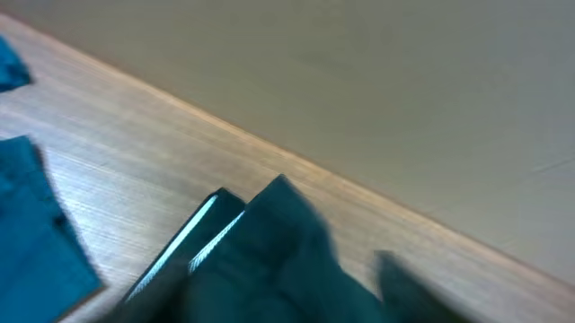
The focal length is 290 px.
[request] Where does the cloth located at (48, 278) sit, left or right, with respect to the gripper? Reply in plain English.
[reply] For alignment with the cloth located at (48, 278), the direction of travel is left.
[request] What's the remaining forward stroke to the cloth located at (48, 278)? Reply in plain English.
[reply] Looking down the gripper's axis, the fingertips are behind the cloth located at (48, 278) by 7.2 cm.
